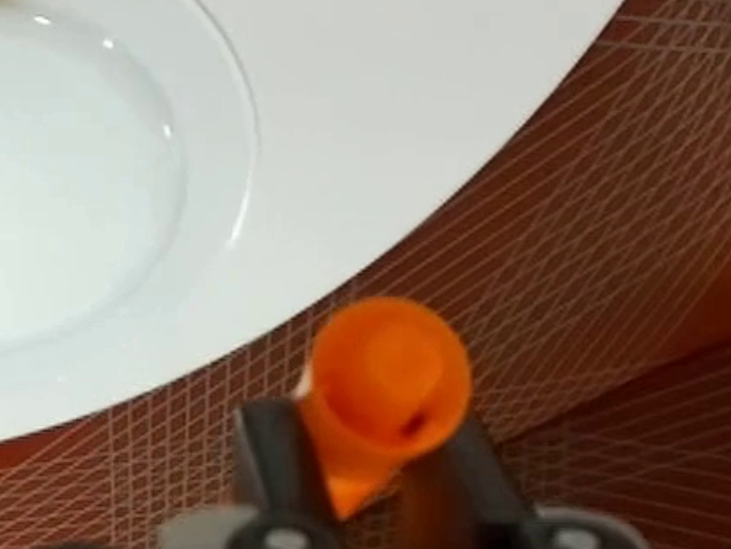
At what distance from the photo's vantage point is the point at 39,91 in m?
0.381

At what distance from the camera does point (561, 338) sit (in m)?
0.881

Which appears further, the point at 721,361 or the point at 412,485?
the point at 721,361

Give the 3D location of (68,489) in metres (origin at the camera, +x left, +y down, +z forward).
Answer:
(0.200, 0.146, 0.857)

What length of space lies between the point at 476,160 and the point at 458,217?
0.354 meters

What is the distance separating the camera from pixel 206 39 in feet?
1.274

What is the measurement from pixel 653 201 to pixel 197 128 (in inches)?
19.19

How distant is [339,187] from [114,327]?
3.59 inches

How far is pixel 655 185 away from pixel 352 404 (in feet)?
2.291

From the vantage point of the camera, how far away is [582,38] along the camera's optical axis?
42.4cm

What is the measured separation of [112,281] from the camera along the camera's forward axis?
43.3 cm

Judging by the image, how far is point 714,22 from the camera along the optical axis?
2.641 feet

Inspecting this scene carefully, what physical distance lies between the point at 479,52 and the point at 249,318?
4.72 inches

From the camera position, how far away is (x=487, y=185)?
0.789 m

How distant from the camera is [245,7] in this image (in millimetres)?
387

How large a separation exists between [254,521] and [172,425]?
0.703m

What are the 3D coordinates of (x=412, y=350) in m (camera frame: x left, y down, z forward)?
(-0.005, 0.009, 0.158)

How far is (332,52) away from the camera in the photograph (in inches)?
15.92

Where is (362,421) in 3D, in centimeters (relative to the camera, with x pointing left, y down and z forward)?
(0.1, 1.8, 15.8)
